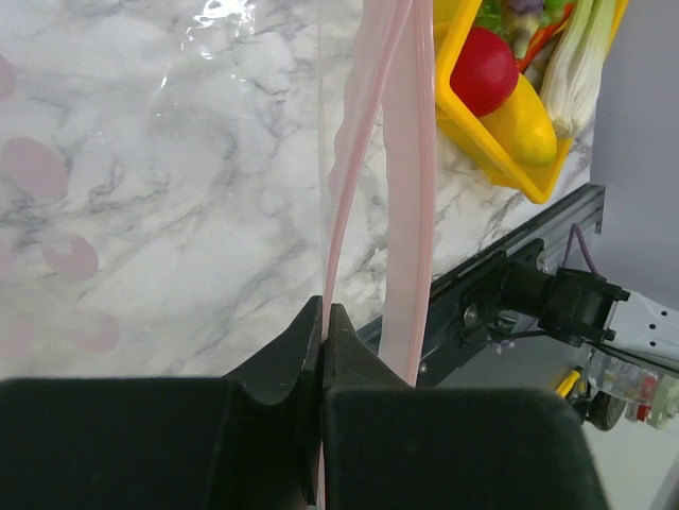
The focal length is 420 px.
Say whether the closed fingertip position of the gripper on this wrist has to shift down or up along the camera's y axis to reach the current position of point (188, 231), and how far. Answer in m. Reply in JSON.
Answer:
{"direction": "up", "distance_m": 0.039}

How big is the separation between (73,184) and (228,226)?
3.99 inches

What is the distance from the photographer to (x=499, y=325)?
0.601m

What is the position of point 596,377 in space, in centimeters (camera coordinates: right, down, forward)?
(59.3, 27.4, 95.9)

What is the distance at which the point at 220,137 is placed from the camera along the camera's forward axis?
0.288 m

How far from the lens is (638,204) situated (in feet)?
2.277

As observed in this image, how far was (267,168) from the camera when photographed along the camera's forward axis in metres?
0.317

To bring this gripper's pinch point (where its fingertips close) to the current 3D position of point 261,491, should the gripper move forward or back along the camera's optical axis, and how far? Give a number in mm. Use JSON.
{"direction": "back", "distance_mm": 94}

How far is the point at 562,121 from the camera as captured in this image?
1.377 ft

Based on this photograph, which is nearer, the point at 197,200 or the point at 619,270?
the point at 197,200

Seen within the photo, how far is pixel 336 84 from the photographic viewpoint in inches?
13.28

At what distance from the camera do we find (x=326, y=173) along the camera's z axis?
351 millimetres

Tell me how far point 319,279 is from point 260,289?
6.0 centimetres

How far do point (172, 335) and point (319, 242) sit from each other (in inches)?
5.55

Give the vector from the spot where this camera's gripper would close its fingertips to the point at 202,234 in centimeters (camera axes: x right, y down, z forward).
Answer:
(-9.4, -3.7, 14.8)

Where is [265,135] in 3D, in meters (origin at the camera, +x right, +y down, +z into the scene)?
(-0.057, -0.093, 0.309)

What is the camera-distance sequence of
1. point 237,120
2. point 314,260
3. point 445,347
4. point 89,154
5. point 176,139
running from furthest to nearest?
point 445,347 > point 314,260 > point 237,120 > point 176,139 > point 89,154

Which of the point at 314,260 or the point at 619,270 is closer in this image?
the point at 314,260

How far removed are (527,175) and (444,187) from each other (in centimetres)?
10.9

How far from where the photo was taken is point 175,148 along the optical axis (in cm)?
27.1

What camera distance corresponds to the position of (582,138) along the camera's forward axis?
0.647m

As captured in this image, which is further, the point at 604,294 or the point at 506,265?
the point at 506,265

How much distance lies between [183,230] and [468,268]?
36.2 centimetres

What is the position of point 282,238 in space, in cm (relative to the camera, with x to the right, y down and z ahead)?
(-4.9, -1.8, 34.1)

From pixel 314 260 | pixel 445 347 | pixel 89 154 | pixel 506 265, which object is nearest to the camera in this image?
pixel 89 154

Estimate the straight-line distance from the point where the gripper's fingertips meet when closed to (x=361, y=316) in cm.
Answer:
28.0

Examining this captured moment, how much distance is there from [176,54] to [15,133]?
10.1 cm
